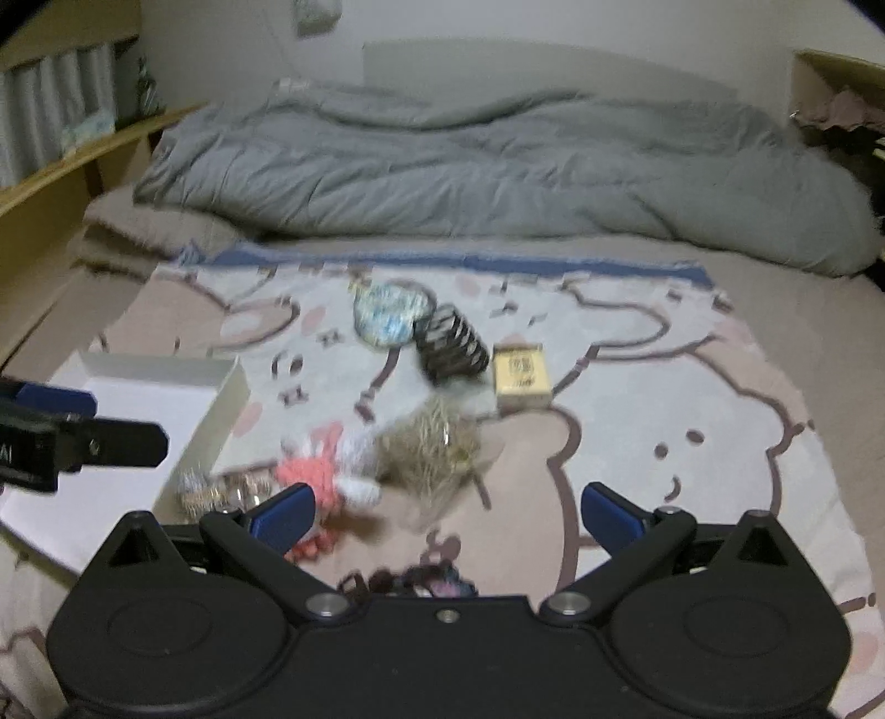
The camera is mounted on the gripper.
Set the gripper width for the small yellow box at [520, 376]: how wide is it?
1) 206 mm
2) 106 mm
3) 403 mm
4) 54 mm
4
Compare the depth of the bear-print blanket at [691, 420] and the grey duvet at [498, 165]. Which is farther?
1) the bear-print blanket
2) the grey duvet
2
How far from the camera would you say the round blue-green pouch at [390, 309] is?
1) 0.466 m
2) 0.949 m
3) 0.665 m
1
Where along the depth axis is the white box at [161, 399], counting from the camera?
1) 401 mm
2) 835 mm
1
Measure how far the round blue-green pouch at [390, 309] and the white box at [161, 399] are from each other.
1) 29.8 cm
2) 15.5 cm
1
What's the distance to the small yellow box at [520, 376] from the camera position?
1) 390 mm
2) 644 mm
1
